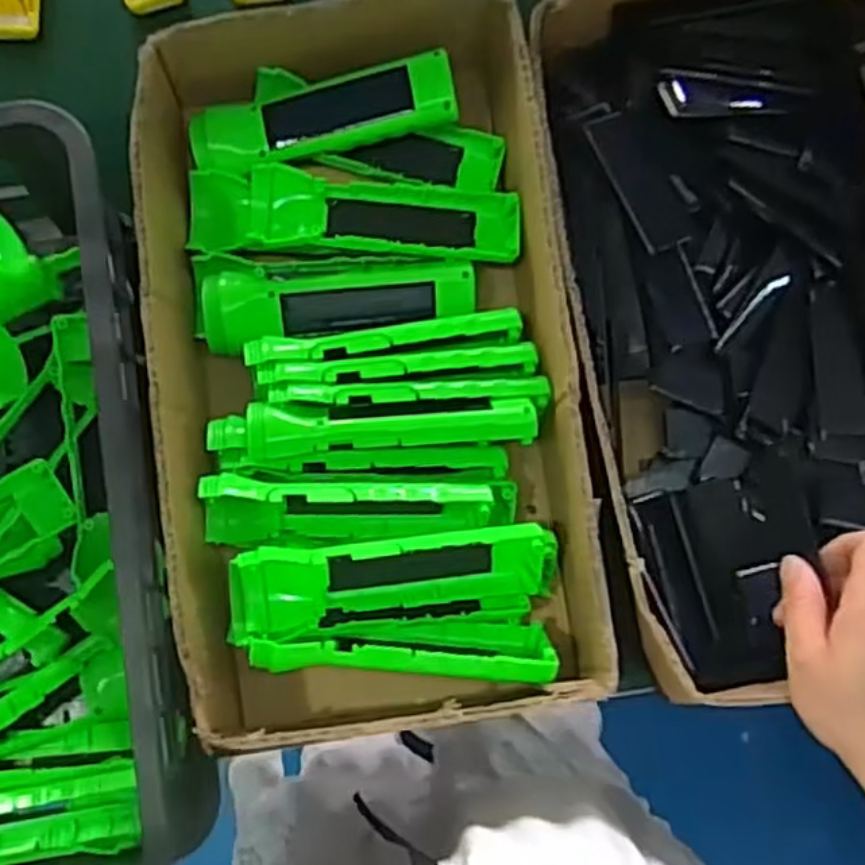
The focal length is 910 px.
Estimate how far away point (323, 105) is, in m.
0.537
